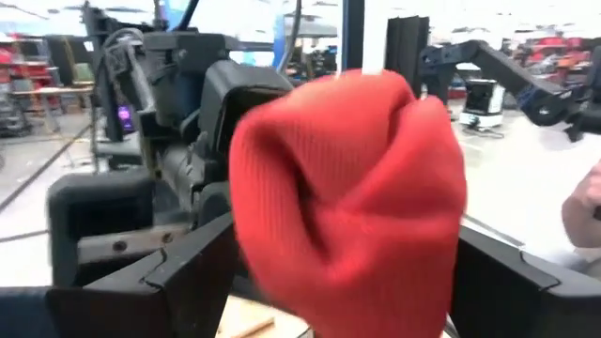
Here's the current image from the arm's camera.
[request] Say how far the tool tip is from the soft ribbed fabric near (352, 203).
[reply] 41 millimetres
